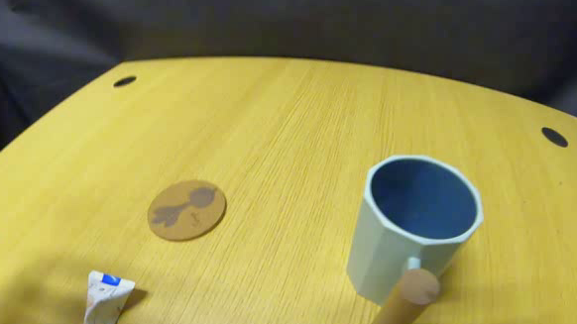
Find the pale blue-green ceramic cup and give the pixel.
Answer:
(415, 229)

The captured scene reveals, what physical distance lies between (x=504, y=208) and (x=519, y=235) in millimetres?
40

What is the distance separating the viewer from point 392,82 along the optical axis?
21.01 inches

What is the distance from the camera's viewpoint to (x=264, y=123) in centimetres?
42.7

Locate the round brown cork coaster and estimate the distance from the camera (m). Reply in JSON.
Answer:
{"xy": [187, 210], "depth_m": 0.300}

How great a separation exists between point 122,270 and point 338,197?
22.1cm

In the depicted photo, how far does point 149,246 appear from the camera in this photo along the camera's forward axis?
267mm

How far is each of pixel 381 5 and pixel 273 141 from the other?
1.277 ft

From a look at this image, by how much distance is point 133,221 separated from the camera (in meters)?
0.293

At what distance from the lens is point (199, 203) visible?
0.307m

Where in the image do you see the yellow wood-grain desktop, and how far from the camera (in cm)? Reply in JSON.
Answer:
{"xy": [302, 116], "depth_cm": 43.8}

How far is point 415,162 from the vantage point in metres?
0.207

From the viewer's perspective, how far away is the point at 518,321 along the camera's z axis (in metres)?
0.183

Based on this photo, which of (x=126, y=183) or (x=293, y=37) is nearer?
(x=126, y=183)

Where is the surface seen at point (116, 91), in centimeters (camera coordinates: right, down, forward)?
(-34.8, -18.0, 57.9)

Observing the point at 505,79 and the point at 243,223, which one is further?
the point at 505,79

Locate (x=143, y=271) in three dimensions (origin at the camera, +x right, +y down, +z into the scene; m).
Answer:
(-0.128, 0.107, 0.243)

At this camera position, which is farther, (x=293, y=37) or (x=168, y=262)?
(x=293, y=37)

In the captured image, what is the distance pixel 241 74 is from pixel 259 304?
0.482 m

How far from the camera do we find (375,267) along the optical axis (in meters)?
0.183
